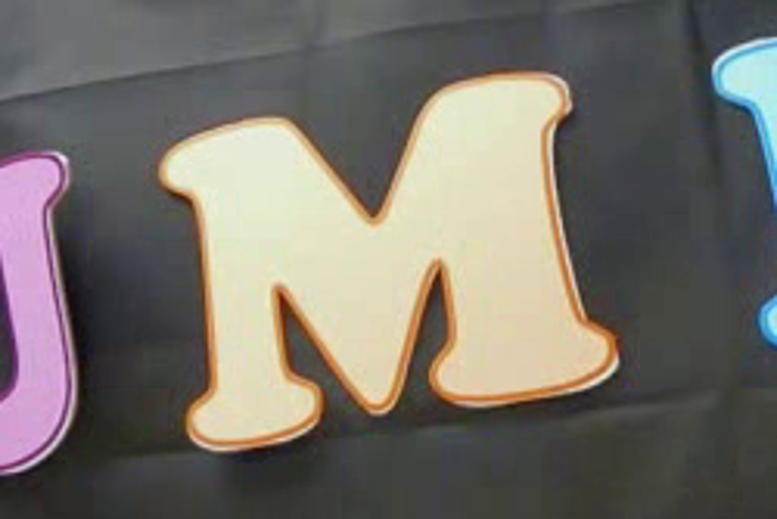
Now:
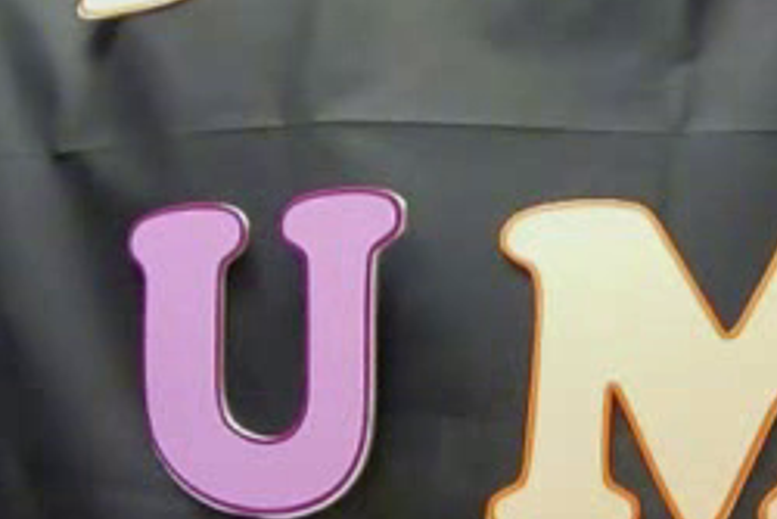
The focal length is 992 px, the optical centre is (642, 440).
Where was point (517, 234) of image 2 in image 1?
[174, 167]
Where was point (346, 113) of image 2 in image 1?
[16, 90]
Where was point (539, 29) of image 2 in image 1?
out of view
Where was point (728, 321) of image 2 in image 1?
[374, 208]
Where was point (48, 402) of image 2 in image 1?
out of view
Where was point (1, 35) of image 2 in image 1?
out of view
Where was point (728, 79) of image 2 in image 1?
out of view
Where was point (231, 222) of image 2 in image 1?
out of view
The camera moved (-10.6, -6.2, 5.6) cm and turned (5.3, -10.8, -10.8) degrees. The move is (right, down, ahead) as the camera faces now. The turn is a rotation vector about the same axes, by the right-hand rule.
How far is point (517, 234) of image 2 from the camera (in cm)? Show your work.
Same point in image 1: (174, 167)
Lens distortion: too large to triangulate
Estimated depth: about 83.5 cm
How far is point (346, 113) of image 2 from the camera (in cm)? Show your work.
Same point in image 1: (16, 90)
Lens distortion: too large to triangulate
Estimated depth: about 89.2 cm
